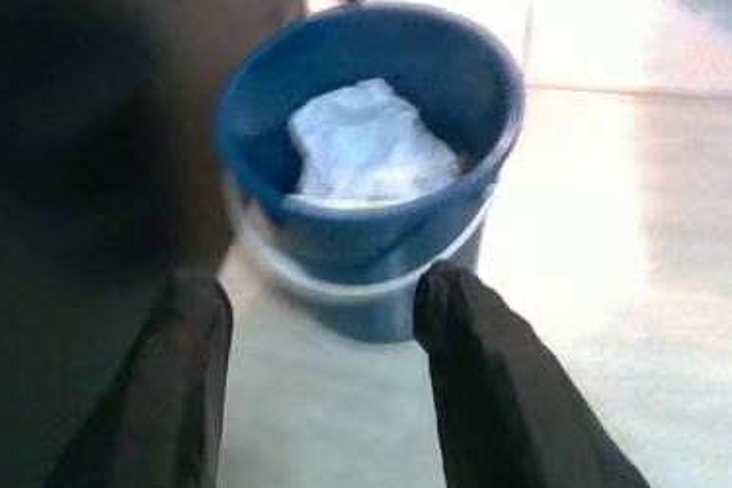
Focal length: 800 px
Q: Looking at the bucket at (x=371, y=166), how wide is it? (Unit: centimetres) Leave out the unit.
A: 26.3
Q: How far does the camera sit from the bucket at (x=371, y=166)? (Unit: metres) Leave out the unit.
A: 0.852
